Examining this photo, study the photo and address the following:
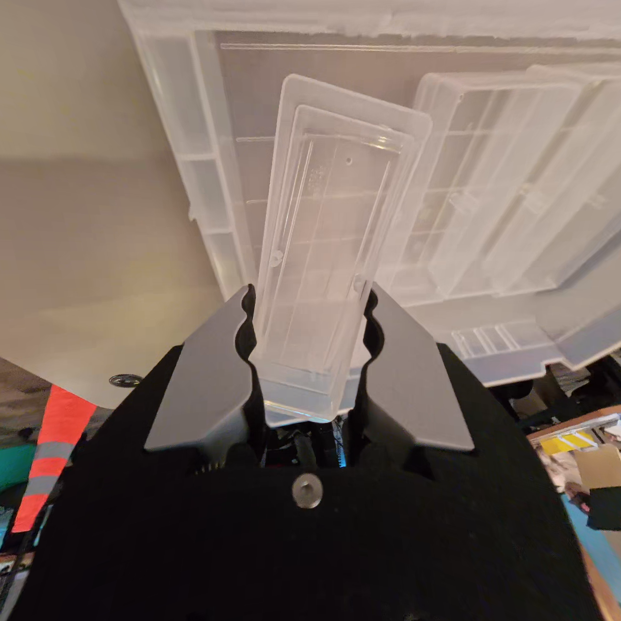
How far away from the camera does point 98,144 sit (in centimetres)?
12.8

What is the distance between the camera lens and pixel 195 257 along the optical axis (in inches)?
7.47

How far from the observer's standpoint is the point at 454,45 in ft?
0.41

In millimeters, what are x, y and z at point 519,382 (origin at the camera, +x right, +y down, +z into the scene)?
(1723, 595, 2143)

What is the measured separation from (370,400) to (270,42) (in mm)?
150

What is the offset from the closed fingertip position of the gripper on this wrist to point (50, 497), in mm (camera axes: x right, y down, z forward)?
(-1017, 747, 867)

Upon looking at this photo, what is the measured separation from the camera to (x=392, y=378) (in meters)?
0.08

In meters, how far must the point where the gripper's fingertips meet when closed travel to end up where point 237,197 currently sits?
0.07

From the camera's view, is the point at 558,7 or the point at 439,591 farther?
the point at 558,7

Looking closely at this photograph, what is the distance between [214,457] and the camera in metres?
0.07

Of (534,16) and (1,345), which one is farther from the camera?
(1,345)

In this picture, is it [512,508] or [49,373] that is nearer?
[512,508]

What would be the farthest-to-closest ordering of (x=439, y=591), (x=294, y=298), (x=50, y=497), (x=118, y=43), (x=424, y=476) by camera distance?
(x=50, y=497) > (x=294, y=298) > (x=118, y=43) > (x=424, y=476) > (x=439, y=591)

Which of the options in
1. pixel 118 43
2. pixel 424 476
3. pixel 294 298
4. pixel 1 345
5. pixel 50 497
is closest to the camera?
pixel 424 476

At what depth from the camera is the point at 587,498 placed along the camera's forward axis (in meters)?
2.33

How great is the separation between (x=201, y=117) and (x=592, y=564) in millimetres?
4922

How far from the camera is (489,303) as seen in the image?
9.97 inches

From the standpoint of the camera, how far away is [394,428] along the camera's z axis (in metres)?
0.07

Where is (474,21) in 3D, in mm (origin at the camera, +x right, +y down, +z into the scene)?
(72, -127, 114)

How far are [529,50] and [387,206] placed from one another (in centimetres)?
9.5

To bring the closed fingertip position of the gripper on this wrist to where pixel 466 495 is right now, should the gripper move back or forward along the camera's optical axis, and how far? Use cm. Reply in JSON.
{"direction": "back", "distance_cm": 10.0}

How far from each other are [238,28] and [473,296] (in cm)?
25.7

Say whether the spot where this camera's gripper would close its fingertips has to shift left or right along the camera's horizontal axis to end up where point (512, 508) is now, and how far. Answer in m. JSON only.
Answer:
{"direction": "right", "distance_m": 0.039}

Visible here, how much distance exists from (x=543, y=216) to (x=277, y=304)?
23.3cm

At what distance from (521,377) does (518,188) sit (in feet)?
0.51

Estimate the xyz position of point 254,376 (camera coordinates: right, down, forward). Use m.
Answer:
(-0.018, 0.021, 0.083)

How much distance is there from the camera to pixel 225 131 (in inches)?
4.96
